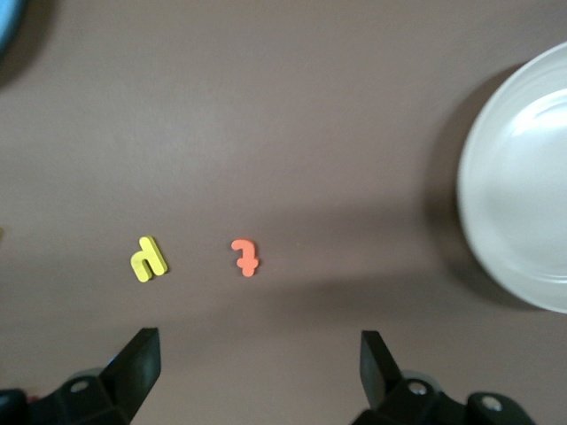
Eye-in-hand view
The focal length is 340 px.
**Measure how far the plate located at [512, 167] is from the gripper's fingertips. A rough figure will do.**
9 in

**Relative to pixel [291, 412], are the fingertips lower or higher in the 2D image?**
higher

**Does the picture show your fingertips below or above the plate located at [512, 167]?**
below

